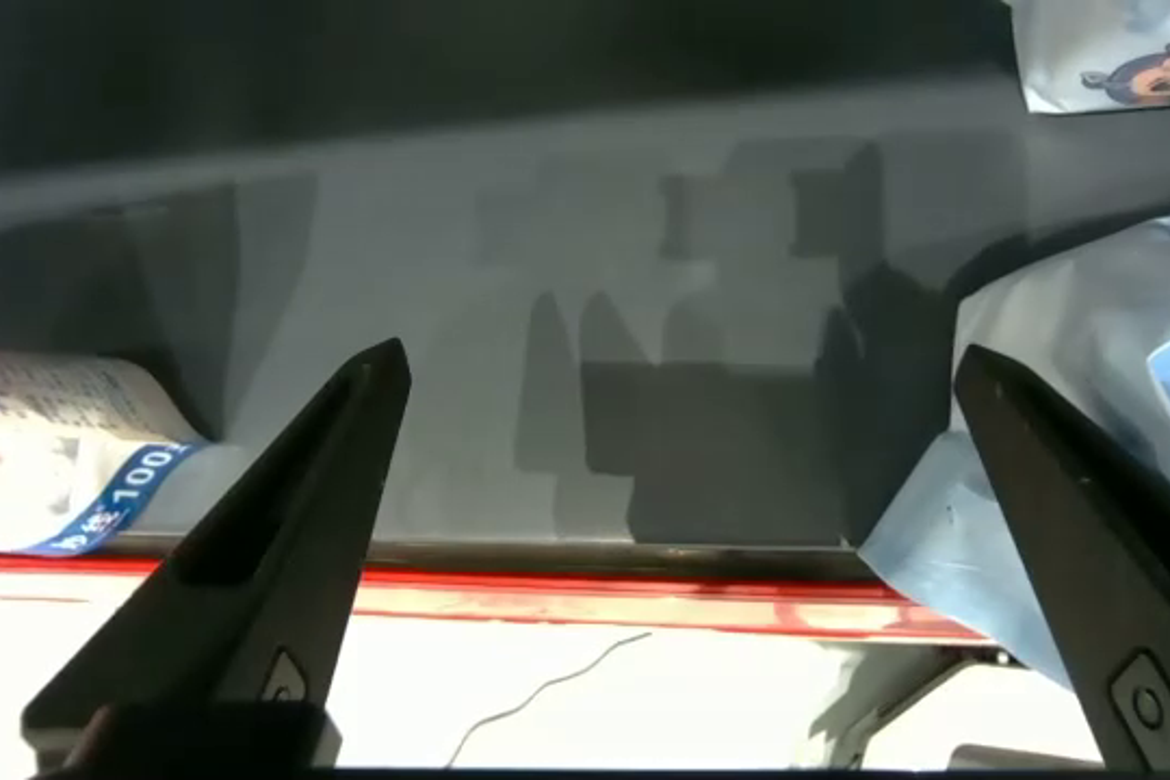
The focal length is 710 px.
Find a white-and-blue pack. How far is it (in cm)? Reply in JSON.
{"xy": [50, 434], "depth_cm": 18.3}
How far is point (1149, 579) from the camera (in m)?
0.078
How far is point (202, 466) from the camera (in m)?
0.229
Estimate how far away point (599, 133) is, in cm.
21.4
